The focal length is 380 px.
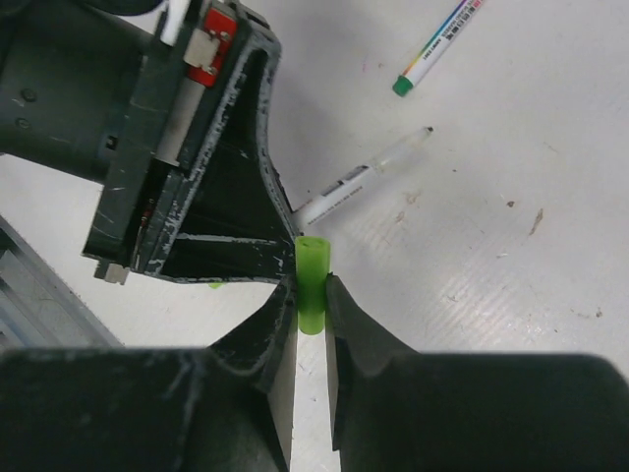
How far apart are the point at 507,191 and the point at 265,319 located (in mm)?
169

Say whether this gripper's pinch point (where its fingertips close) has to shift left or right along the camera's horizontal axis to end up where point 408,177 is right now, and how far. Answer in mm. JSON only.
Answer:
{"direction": "right", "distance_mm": 55}

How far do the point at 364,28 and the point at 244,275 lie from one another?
0.547 feet

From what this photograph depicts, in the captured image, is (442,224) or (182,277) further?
(442,224)

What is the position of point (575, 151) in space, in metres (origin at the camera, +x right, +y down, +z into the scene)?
(0.138, -0.046, 0.202)

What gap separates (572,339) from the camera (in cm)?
20.1

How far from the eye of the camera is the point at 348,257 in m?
0.231

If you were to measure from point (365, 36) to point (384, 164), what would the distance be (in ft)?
0.346

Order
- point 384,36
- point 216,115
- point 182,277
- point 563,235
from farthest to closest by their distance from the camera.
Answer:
point 384,36 > point 563,235 > point 182,277 > point 216,115

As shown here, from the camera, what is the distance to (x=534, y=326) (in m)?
0.205

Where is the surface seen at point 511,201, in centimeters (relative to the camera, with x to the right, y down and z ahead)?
(10.8, -2.1, 20.9)

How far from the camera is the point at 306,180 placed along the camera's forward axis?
238mm

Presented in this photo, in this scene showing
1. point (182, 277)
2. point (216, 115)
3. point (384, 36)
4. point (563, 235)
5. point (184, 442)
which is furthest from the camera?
point (384, 36)

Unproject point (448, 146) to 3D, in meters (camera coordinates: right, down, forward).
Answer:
(0.076, -0.053, 0.218)

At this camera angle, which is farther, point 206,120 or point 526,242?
point 526,242

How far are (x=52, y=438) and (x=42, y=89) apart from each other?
114 mm

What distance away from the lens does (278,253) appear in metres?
0.175

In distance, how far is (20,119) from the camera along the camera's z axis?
0.111 m

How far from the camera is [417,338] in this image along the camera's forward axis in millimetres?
220

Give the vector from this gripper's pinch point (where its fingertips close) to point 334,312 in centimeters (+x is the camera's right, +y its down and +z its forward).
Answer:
(0.7, 0.2, -4.5)

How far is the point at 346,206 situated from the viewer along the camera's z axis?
232 millimetres

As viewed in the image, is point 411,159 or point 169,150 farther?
point 411,159

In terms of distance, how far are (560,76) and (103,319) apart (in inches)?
12.86

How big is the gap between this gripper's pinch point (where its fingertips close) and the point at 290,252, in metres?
0.031

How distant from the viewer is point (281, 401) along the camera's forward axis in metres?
0.073

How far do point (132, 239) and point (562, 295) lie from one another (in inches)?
8.29

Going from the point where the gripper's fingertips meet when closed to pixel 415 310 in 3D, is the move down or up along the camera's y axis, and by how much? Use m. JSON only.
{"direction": "down", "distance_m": 0.024}
